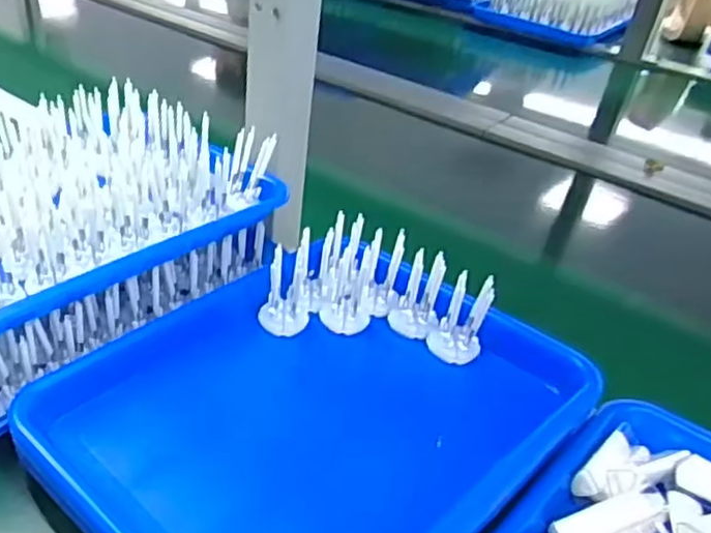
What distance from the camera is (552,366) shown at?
50.9 cm

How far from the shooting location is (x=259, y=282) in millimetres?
530

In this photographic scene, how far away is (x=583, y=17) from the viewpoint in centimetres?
127.8

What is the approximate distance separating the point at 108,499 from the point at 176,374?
121 mm

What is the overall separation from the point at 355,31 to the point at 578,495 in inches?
52.12

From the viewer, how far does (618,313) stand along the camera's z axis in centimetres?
164.3

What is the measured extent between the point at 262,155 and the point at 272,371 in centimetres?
17.6

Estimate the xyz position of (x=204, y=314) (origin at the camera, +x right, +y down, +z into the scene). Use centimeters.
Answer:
(-11.6, 3.7, 50.7)

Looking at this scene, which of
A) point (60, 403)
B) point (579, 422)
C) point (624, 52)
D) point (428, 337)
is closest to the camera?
point (60, 403)

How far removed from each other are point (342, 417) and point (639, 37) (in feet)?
3.232

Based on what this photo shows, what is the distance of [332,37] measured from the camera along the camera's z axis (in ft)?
5.343

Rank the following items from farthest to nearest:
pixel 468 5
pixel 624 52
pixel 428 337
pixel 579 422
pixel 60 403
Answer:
pixel 468 5 > pixel 624 52 > pixel 428 337 > pixel 579 422 > pixel 60 403

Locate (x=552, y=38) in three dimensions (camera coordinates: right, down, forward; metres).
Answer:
(0.319, -0.380, 1.291)

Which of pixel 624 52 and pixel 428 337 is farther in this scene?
pixel 624 52

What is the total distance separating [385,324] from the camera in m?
0.546

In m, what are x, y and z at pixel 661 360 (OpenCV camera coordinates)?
(0.615, 0.203, 1.545)

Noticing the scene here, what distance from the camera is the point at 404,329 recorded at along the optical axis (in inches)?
21.19

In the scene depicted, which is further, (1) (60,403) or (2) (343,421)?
(2) (343,421)

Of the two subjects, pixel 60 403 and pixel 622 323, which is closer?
pixel 60 403

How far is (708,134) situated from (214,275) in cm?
104.0

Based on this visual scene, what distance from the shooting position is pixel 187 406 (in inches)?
18.56

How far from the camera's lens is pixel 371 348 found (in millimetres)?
533

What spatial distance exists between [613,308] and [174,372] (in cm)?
135.7
